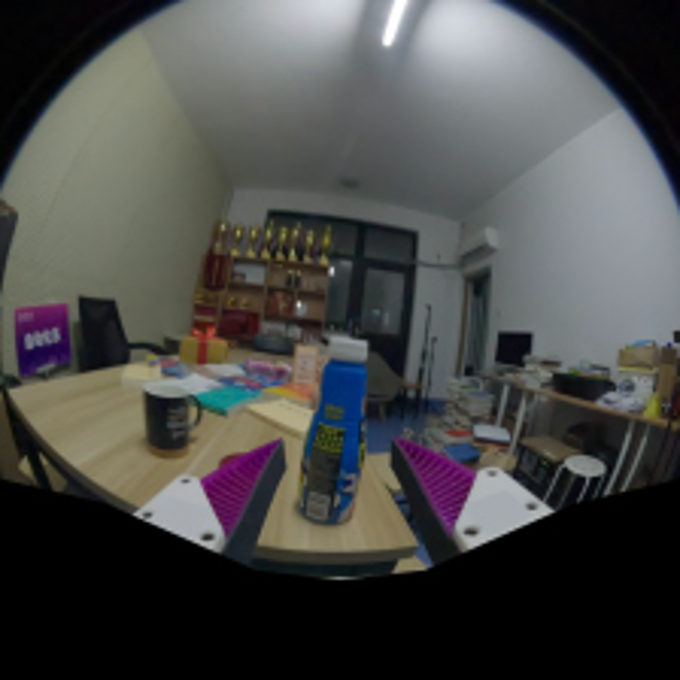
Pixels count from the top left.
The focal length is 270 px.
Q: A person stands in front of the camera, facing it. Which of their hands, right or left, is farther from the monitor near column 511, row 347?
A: right
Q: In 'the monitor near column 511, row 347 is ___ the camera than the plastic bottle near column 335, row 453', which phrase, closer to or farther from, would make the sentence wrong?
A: closer to
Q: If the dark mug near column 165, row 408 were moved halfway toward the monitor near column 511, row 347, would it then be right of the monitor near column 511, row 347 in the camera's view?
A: no
